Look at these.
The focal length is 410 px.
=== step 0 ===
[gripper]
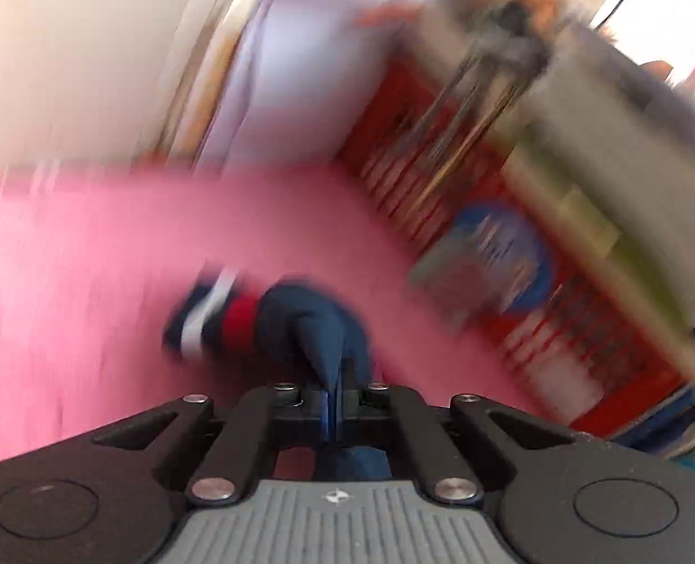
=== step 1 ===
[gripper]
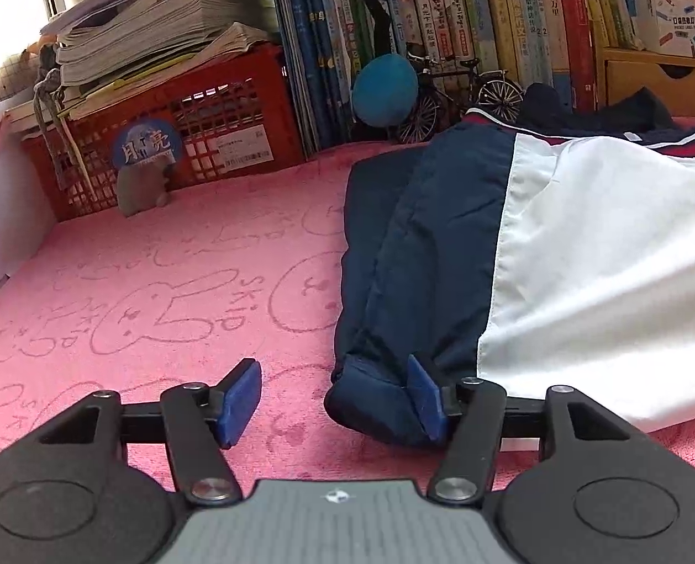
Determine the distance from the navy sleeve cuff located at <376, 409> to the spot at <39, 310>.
about 31.1 centimetres
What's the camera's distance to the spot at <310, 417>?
about 15.7 centimetres
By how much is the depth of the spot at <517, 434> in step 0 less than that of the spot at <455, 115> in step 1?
33.1 centimetres
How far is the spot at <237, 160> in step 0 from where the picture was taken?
about 29.4 centimetres
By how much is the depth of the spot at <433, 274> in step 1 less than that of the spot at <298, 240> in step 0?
11.3 centimetres
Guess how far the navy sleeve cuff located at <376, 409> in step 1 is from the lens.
about 13.3 centimetres
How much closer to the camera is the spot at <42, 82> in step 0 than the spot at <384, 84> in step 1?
21.4 centimetres
